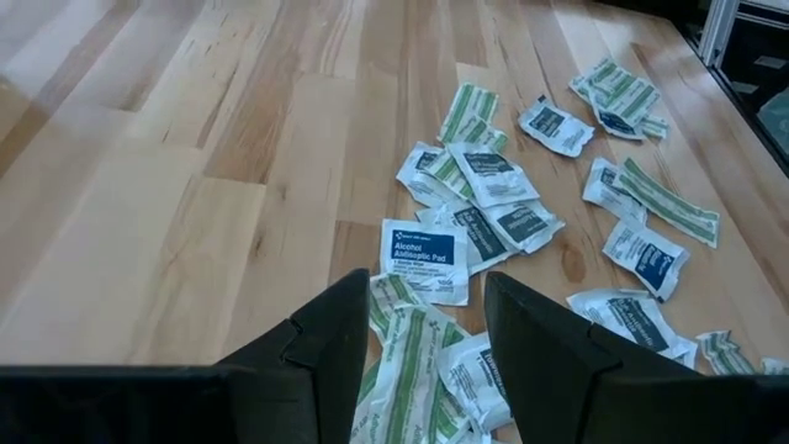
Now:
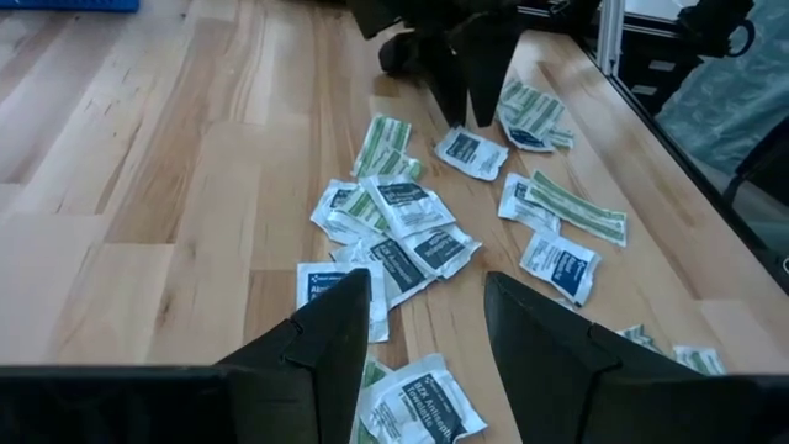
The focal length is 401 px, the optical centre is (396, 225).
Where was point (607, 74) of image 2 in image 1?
[708, 65]
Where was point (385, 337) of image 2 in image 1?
[464, 302]
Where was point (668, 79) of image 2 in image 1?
[774, 78]
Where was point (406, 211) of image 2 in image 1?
[491, 182]
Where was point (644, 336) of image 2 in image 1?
[730, 342]
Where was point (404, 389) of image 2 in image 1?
[482, 354]
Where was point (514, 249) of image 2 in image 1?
[597, 235]
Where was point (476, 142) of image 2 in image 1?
[561, 118]
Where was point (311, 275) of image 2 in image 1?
[395, 232]
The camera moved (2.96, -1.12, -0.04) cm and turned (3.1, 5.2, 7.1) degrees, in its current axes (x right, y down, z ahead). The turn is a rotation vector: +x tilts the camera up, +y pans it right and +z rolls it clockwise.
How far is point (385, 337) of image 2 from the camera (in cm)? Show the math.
Match in image 1: (464, 302)
Lens distortion: small
Without the rotation = (464, 302) rotated by (-3.1, -5.2, -7.1) degrees = (438, 317)
Shift in x = 438 - 385 = 53 px
Pixels from centre = 438 - 396 = 42 px
Depth = (focal length * move right - pixels from centre * move ahead) / shift = (401 * 2.96 - 42 * (-0.04)) / 53 = (1186.96 - (-1.68)) / 53 = 1188.64 / 53 = 22.4 cm
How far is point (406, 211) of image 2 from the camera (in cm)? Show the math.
Match in image 1: (491, 182)
Lens distortion: small
Without the rotation = (491, 182) rotated by (-3.1, -5.2, -7.1) degrees = (448, 195)
Shift in x = 448 - 406 = 42 px
Pixels from centre = 448 - 396 = 52 px
Depth = (focal length * move right - pixels from centre * move ahead) / shift = (401 * 2.96 - 52 * (-0.04)) / 42 = (1186.96 - (-2.08)) / 42 = 1189.04 / 42 = 28.3 cm
